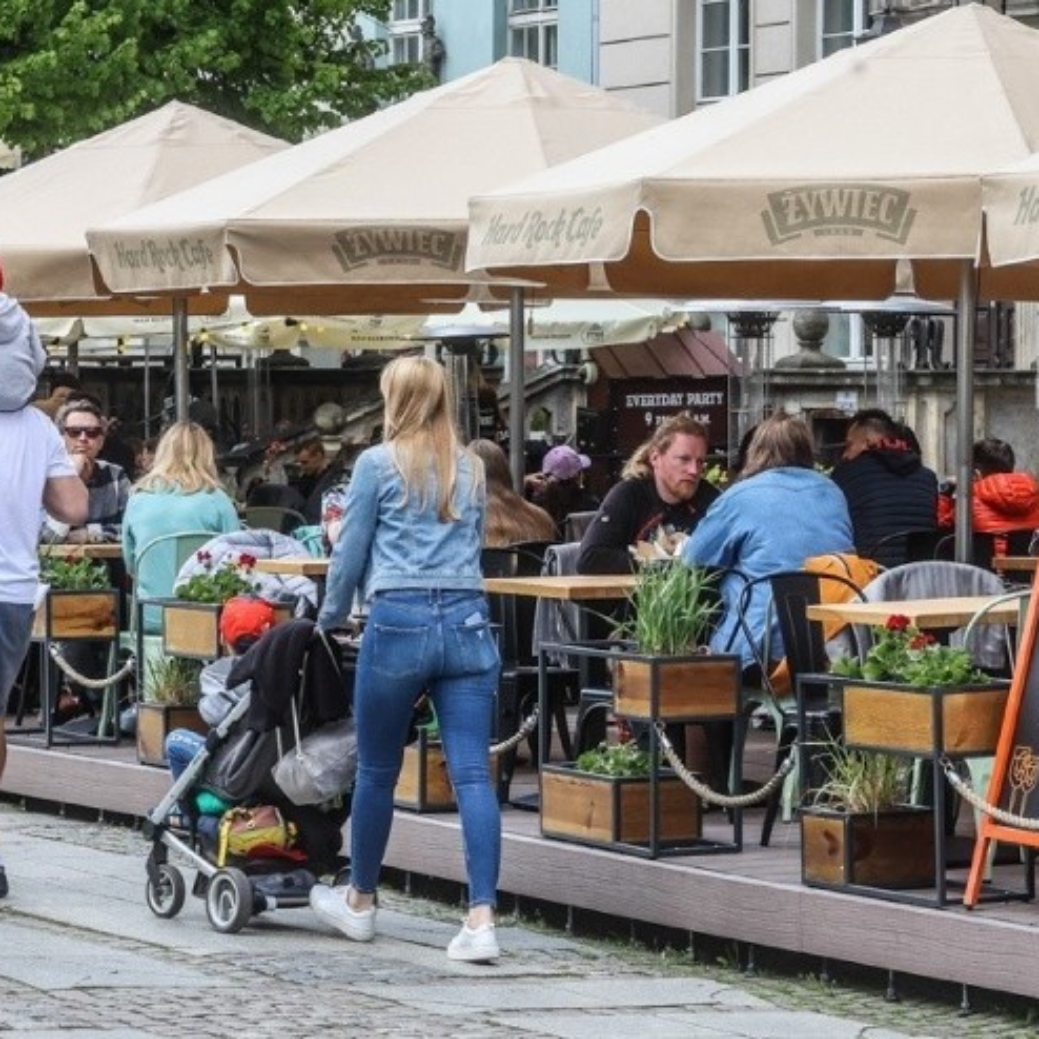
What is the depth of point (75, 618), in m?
15.789
